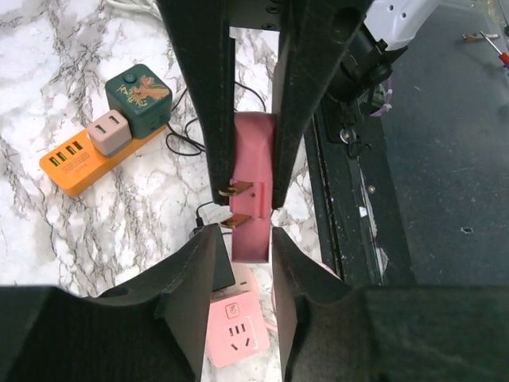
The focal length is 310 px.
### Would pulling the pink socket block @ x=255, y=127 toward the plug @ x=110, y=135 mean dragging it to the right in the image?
no

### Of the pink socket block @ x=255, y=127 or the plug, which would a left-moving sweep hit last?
the plug

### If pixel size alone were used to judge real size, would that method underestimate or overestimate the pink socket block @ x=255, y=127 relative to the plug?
overestimate

